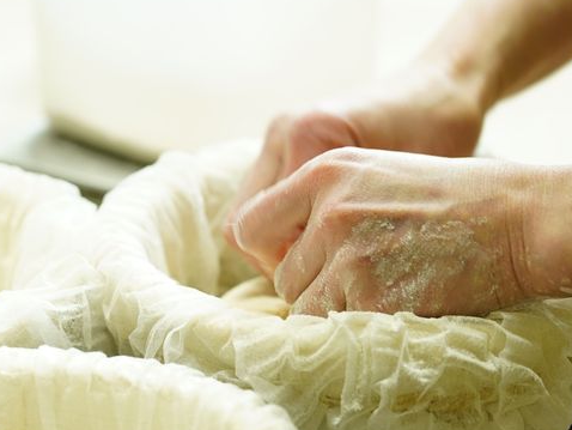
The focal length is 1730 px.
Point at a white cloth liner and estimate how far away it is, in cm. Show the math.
Location: (346, 357)
Endpoints: (97, 247), (566, 424)
Size in the image = √((566 − 97)² + (424 − 247)²) = 501 px
True size ≈ 22.7 cm
Depth = focal length × true size ÷ size in the image = 1730 × 22.7 ÷ 501 = 78.4 cm
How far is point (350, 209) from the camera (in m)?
0.805
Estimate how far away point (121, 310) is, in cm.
81.8
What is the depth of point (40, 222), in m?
0.880
